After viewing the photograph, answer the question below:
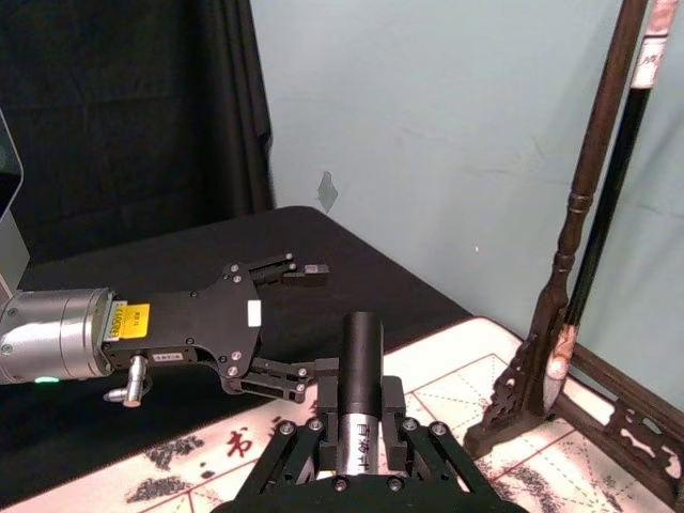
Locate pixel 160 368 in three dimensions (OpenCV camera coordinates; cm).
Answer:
(-18.3, 11.4, 42.9)

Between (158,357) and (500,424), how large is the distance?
0.258 meters

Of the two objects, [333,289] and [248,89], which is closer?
[333,289]

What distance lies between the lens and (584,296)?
24.3 centimetres

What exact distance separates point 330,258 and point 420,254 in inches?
5.34

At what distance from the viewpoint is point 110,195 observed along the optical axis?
92.9 centimetres

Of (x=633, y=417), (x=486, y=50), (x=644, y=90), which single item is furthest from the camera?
(x=486, y=50)

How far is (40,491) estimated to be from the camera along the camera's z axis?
318mm

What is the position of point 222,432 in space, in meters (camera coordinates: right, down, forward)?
(-0.099, 0.150, 0.357)

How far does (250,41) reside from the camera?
82.1 cm

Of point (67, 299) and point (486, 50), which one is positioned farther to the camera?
point (486, 50)

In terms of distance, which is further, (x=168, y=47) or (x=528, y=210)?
(x=168, y=47)

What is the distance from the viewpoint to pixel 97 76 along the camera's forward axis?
0.831 m

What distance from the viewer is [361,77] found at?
571 millimetres

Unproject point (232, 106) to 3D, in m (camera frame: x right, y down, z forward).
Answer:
(-0.220, -0.309, 0.861)

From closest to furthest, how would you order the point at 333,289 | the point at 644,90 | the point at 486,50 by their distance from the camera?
the point at 644,90 < the point at 486,50 < the point at 333,289

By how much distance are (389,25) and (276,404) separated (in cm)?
44.2

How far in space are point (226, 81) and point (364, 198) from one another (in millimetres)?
420

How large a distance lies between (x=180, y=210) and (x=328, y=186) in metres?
0.469

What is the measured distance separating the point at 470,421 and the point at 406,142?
0.332 metres

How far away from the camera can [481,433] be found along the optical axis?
0.322 metres

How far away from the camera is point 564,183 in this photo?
1.192 feet

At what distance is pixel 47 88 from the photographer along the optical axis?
0.798 m
